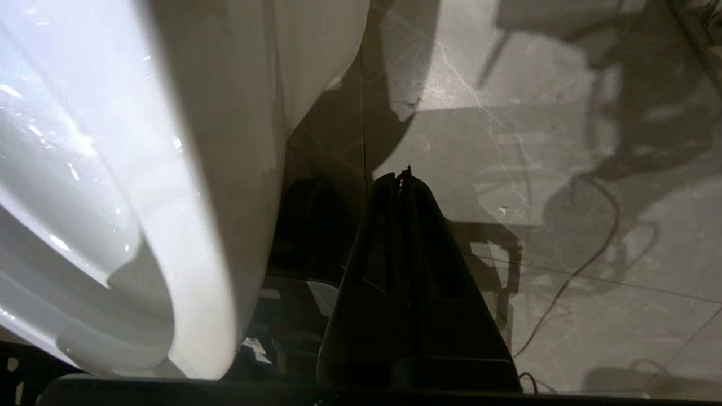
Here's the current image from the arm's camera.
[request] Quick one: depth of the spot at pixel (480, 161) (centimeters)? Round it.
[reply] About 60 cm.
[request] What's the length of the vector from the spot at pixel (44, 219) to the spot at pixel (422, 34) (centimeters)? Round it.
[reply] I get 49 cm.
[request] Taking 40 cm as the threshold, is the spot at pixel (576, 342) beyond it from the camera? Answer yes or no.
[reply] yes
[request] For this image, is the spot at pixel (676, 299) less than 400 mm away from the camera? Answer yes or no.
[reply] no
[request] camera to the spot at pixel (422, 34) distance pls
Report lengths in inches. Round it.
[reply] The camera is 20 in from the spot at pixel (422, 34).
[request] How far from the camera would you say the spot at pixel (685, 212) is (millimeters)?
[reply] 548 mm from the camera.
